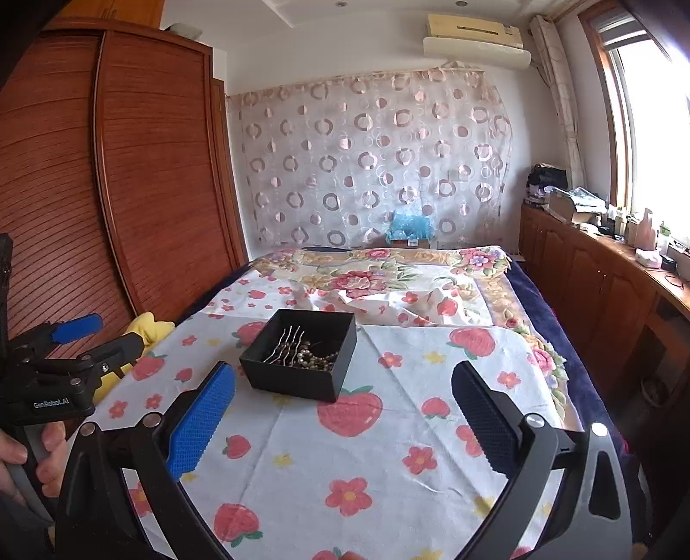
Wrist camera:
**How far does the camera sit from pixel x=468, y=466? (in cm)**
20 centimeters

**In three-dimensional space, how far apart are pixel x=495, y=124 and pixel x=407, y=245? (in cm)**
126 centimeters

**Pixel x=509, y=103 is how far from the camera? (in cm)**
140 centimeters

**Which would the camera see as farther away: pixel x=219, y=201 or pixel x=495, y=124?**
pixel x=495, y=124

